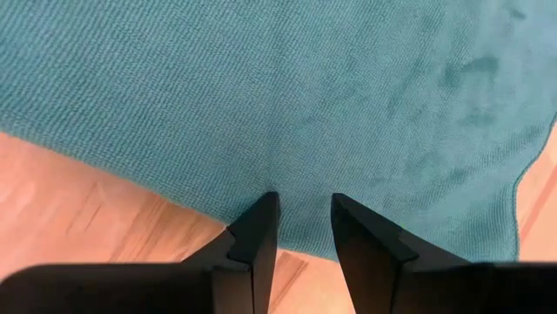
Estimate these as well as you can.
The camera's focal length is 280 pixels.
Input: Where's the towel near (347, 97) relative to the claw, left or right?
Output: right
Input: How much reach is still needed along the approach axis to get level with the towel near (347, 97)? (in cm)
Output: 2.4 cm
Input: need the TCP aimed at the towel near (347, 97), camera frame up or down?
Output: up
